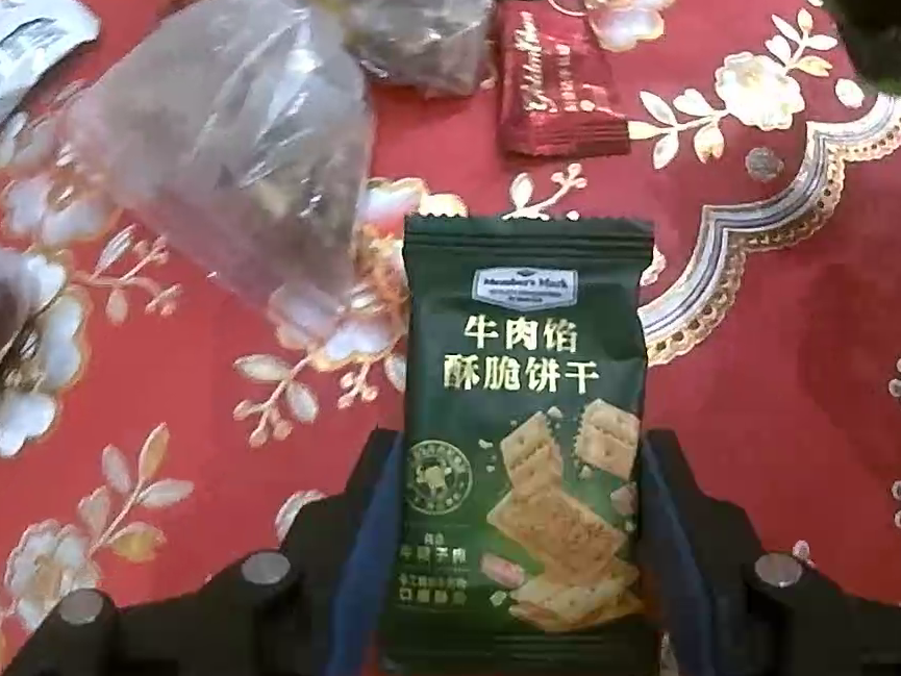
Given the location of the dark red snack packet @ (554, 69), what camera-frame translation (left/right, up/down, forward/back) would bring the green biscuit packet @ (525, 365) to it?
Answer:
0.8 centimeters to the right, then 7.3 centimeters up, then 4.4 centimeters forward
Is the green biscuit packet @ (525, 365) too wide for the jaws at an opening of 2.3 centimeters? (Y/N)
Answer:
Y
